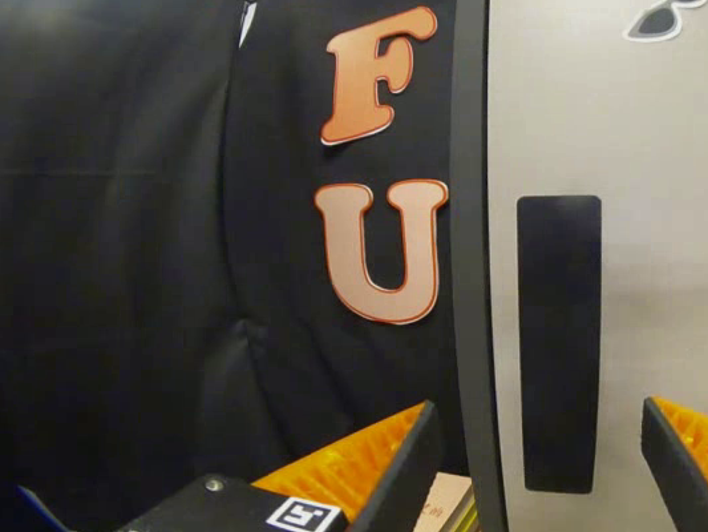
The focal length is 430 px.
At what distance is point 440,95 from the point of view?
726 millimetres

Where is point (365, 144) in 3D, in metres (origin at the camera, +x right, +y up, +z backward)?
(0.013, 0.270, -0.838)

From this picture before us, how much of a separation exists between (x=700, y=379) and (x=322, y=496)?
0.154 meters

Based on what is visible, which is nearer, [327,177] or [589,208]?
[589,208]

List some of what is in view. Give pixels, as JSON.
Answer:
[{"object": "black vertical handle", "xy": [559, 343]}]

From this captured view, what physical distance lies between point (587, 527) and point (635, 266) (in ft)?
0.544

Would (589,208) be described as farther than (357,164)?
No

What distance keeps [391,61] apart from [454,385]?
72.8 cm

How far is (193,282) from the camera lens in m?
1.048

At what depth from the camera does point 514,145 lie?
0.534 ft

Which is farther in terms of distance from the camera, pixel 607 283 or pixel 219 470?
pixel 219 470

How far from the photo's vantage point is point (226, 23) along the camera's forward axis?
3.445 feet

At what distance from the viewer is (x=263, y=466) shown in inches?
41.74

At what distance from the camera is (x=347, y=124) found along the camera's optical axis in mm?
863

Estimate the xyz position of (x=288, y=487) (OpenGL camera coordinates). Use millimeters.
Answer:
(-24, -65, -101)

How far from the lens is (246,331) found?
1.090 metres

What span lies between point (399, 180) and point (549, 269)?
2.176 feet

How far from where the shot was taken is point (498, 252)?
6.72 inches
